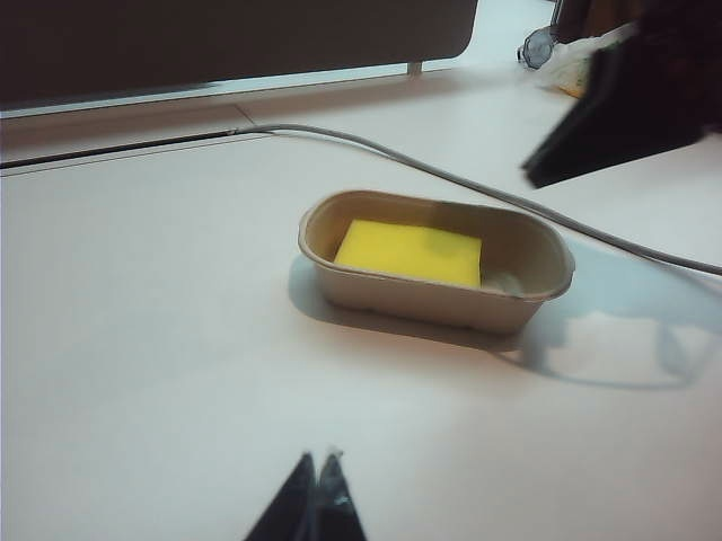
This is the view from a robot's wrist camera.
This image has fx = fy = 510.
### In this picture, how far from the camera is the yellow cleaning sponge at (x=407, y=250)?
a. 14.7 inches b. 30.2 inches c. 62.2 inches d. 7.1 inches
a

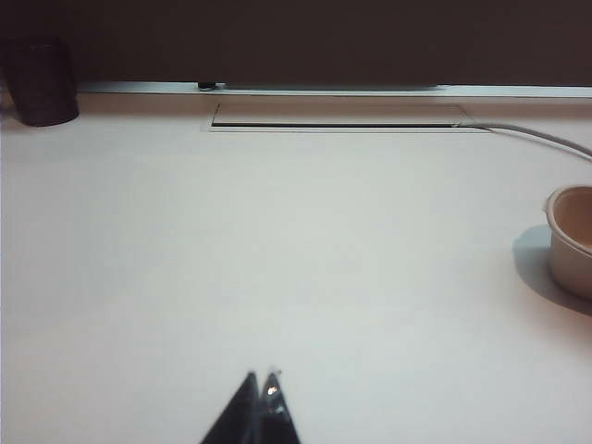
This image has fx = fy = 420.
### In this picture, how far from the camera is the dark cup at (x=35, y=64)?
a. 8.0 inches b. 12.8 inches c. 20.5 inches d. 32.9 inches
c

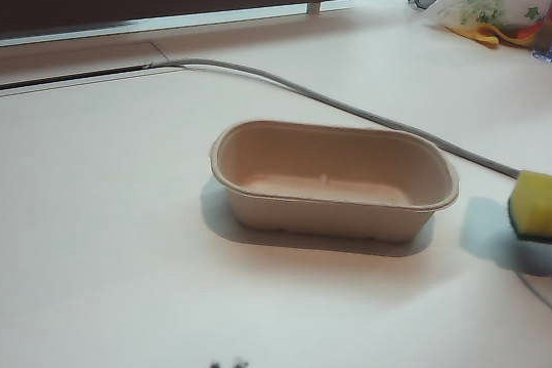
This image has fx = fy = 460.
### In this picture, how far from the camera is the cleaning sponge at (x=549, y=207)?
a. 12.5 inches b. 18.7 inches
a

